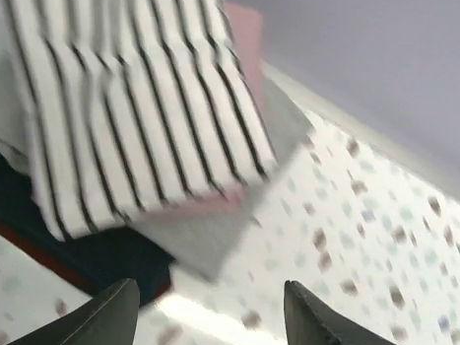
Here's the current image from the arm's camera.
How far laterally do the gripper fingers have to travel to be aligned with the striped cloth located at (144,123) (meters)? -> left: 0.056 m
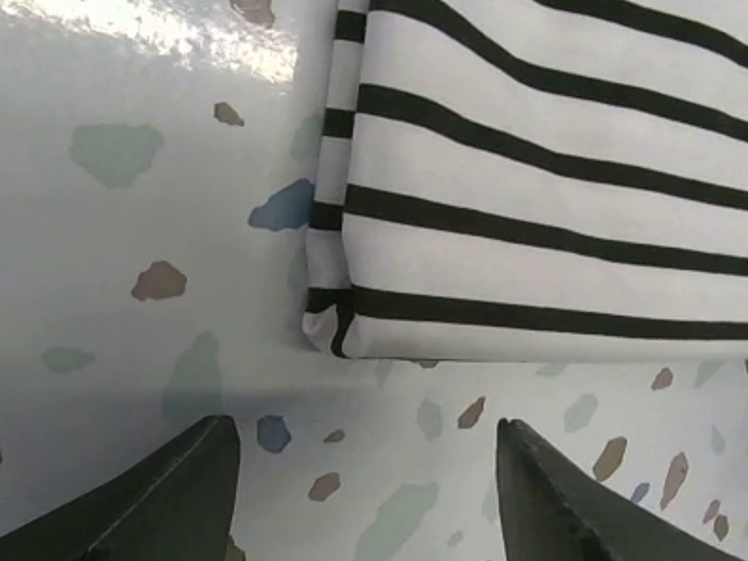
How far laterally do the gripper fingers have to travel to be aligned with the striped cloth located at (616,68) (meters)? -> right: 0.059 m
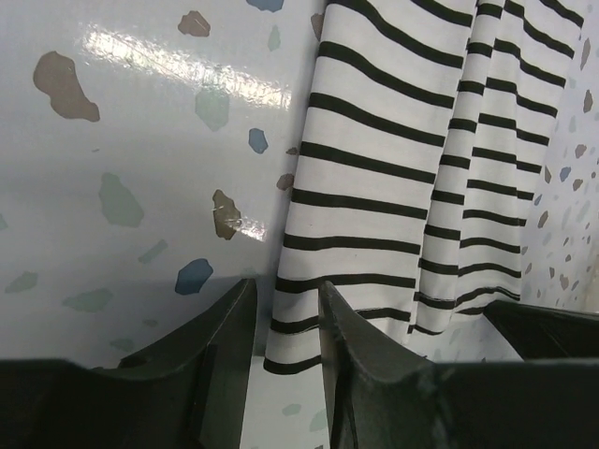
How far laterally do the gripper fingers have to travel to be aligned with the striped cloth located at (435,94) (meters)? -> right: 0.071 m
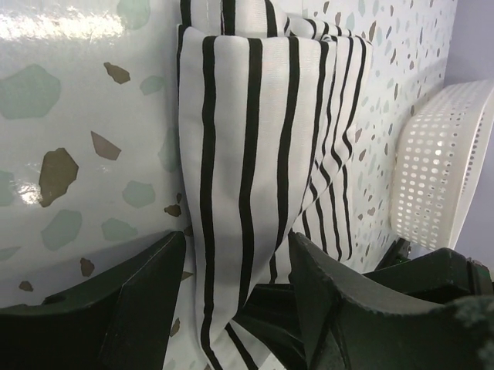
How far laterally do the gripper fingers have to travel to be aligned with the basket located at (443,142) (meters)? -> right: 0.244 m
